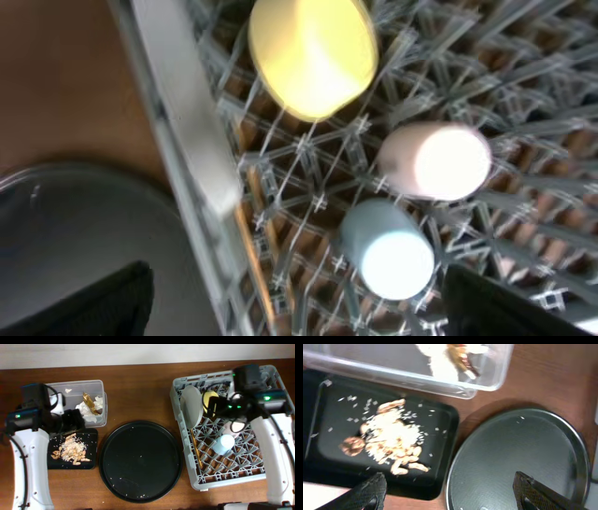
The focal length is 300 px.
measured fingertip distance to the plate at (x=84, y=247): 14.8 inches
